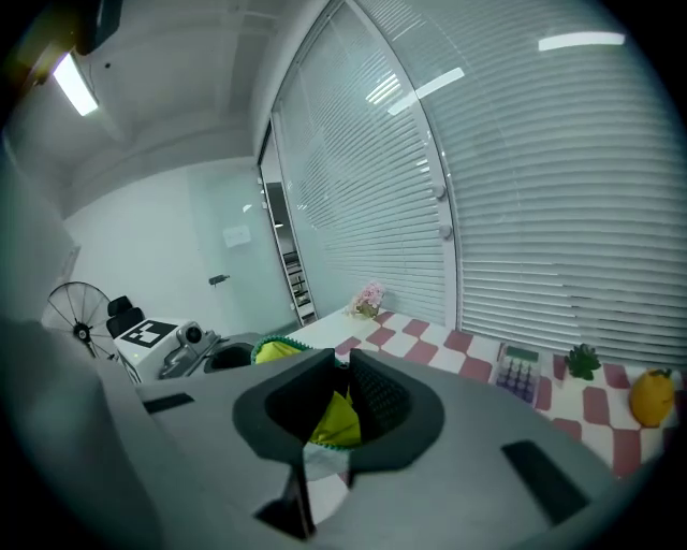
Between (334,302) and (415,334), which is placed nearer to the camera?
(415,334)

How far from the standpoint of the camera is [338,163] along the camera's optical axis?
623 mm

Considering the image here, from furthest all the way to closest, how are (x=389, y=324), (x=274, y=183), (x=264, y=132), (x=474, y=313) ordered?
(x=274, y=183) > (x=264, y=132) > (x=389, y=324) > (x=474, y=313)

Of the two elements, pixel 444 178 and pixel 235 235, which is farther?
pixel 235 235

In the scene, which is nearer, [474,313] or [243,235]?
[474,313]

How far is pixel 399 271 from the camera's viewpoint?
54.6 centimetres

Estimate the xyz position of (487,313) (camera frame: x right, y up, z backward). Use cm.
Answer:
(37.5, -10.8, -34.1)

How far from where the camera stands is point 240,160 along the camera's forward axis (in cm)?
163.7

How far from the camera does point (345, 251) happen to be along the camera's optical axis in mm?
773

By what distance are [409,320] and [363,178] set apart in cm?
52.5

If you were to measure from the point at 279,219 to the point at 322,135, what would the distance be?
71.56 inches

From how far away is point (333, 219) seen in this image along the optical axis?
0.777 m

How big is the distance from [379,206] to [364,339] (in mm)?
441

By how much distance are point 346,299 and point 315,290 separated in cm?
39.7

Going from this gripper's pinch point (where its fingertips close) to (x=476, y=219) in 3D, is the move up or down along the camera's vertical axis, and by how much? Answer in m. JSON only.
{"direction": "up", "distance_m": 0.177}

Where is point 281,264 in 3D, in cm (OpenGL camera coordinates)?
(-82.0, 9.6, -200.2)

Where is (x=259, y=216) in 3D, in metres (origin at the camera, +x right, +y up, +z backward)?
(-1.079, 0.697, -1.830)

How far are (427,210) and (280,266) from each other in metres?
1.918

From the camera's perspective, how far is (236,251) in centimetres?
169.0

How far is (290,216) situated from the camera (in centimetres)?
120.3

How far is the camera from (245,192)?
5.610 ft

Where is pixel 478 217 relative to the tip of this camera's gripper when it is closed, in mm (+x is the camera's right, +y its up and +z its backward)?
(316, 181, -200)

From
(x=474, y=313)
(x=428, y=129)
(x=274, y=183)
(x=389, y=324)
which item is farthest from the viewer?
(x=274, y=183)

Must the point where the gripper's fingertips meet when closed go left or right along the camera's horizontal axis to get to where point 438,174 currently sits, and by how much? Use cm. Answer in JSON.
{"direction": "right", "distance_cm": 22.8}

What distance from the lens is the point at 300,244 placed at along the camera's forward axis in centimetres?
121.0

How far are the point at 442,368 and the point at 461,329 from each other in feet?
0.523

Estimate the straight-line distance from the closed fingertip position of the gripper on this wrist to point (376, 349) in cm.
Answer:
35.7
